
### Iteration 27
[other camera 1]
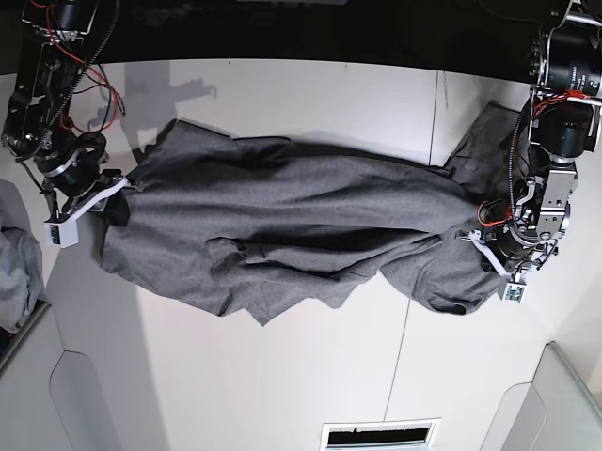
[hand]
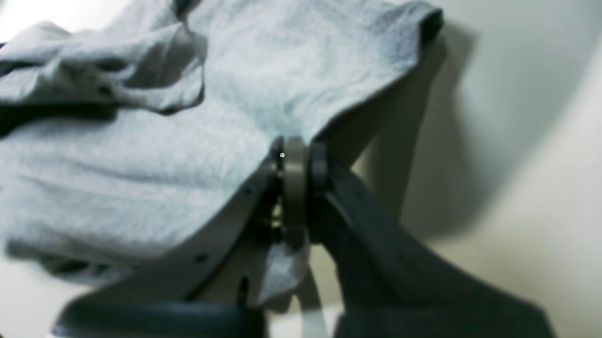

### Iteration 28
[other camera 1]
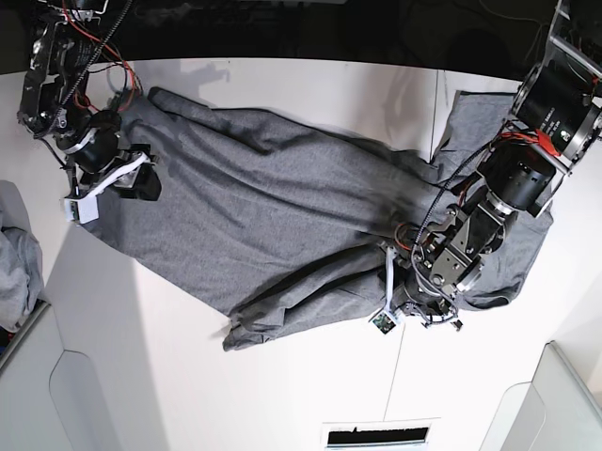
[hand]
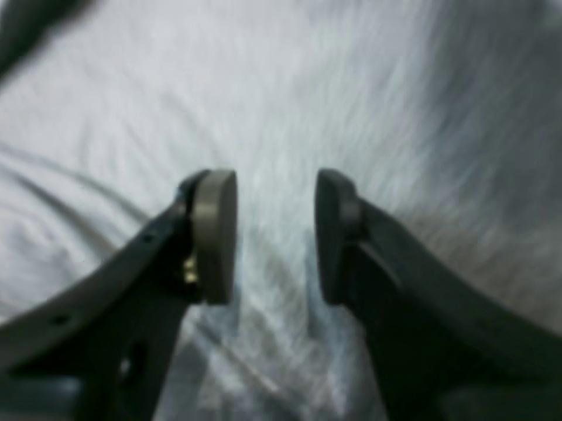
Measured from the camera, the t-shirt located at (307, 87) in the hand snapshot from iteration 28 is 16.3 centimeters away.
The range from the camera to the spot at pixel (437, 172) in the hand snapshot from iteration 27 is 15.8 centimeters.
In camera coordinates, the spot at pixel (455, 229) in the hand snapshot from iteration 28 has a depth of 13.4 centimeters.
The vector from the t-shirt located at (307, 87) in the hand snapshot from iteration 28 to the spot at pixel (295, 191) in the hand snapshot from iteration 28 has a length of 5.3 centimeters.
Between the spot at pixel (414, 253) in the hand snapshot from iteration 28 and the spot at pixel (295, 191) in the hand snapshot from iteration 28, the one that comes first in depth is the spot at pixel (414, 253) in the hand snapshot from iteration 28.
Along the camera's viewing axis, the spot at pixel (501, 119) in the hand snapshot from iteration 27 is 15.2 centimeters out.
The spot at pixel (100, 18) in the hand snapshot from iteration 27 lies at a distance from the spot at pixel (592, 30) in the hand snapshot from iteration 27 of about 41.0 centimeters.
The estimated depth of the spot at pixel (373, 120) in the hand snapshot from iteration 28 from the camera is 15.0 centimeters.
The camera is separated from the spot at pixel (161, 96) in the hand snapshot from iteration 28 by 19.5 centimeters.
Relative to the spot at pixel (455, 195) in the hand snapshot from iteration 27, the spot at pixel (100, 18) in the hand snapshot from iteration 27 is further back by 11.8 centimeters.
